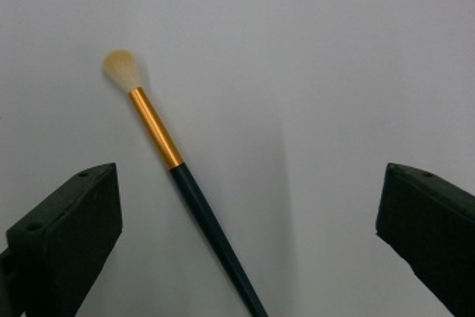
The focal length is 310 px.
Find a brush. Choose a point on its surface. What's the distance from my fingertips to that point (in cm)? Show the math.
Where the fingertips would meet: at (246, 175), depth ≈ 11.2 cm
Brush: at (121, 68), depth ≈ 12.1 cm
Forward = object depth - fingertip depth = 12.1 - 11.2 = 0.9 cm
Right of the fingertips ≈ -4.9 cm
Down from the fingertips ≈ -4.2 cm
Total distance = √(forward² + right² + down²) = √(0.9² + (-4.9)² + (-4.2)²) = 6.5 cm
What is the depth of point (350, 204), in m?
0.15
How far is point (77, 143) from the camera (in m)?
0.12
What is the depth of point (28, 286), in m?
0.06
